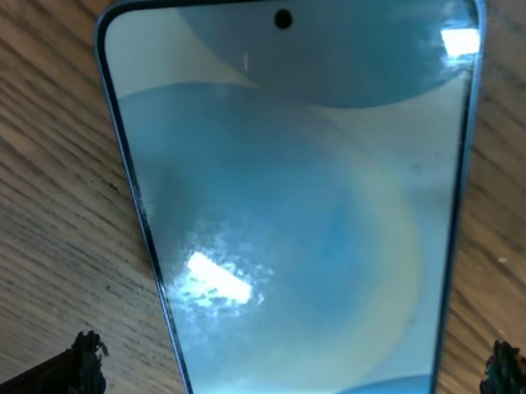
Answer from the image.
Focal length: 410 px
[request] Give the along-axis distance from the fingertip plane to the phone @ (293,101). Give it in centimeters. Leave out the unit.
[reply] 1.7
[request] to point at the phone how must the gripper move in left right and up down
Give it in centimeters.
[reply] 0.0 left and 5.8 up
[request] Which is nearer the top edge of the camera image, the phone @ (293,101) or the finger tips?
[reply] the phone @ (293,101)
